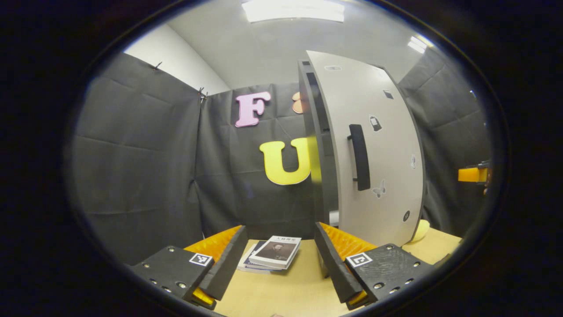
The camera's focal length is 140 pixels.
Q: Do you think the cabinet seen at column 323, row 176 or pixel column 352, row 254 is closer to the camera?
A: Pixel column 352, row 254
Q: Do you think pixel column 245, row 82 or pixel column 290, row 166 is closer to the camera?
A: Pixel column 290, row 166
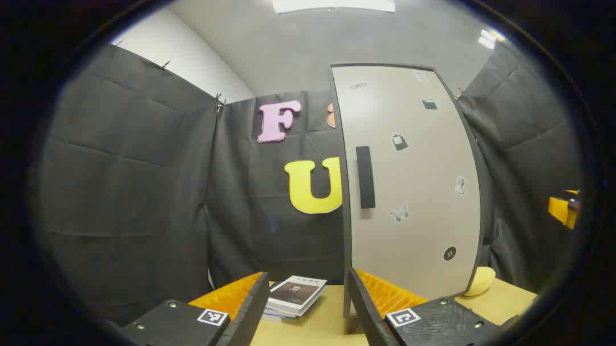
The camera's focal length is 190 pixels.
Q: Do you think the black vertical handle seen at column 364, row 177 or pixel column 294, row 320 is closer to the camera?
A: The black vertical handle seen at column 364, row 177
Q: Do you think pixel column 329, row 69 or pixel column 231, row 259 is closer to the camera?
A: Pixel column 329, row 69
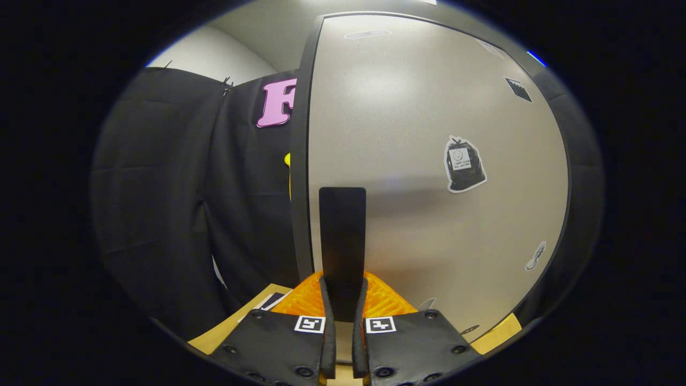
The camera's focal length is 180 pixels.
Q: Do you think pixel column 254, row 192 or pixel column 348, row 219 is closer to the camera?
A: Pixel column 348, row 219
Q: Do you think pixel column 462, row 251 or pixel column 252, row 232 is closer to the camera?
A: Pixel column 462, row 251
